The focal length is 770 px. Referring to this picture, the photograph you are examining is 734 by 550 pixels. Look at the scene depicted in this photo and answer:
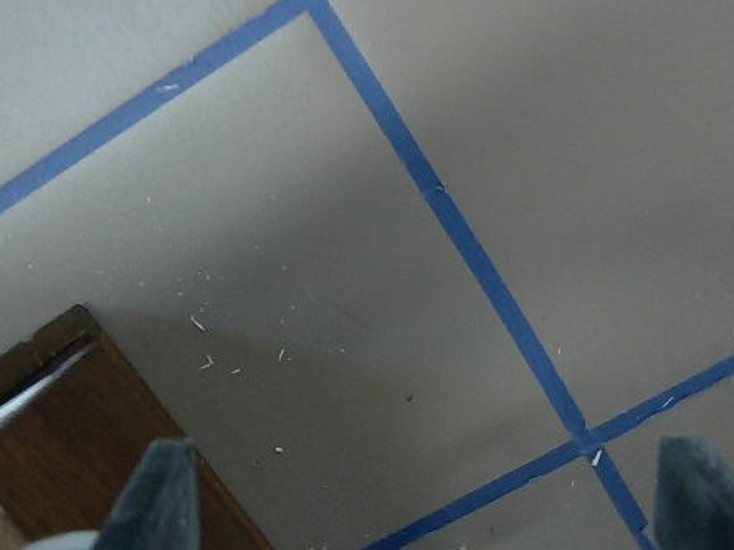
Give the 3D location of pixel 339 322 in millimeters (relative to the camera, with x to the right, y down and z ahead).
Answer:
(-13, 22, 355)

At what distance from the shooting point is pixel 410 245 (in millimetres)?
345

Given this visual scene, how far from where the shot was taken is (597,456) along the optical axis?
1.203ft

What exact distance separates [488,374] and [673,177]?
120mm

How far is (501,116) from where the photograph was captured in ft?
1.08

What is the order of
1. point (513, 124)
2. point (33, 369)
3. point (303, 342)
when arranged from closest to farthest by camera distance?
point (33, 369), point (513, 124), point (303, 342)

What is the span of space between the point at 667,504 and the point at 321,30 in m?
0.25

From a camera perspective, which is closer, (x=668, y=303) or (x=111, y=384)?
(x=111, y=384)

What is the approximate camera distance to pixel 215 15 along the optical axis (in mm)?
324

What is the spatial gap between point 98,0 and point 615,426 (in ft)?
0.98

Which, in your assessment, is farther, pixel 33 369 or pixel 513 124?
pixel 513 124

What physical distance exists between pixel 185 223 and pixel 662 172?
0.691 feet

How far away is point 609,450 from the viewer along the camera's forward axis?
36.6cm

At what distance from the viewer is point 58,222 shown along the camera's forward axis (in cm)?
34.9

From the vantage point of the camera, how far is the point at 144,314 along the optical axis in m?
0.36

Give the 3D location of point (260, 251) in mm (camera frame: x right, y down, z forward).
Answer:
(-48, -10, 349)

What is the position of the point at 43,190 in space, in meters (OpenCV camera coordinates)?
(-0.145, -0.038, 0.346)

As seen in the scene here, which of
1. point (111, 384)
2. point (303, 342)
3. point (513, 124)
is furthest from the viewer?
point (303, 342)

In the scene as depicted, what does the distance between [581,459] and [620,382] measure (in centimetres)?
4.2

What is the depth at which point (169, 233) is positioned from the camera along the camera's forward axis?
348mm

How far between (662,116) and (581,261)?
0.232 feet

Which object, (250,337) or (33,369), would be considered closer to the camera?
(33,369)

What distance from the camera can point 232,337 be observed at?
1.178 ft
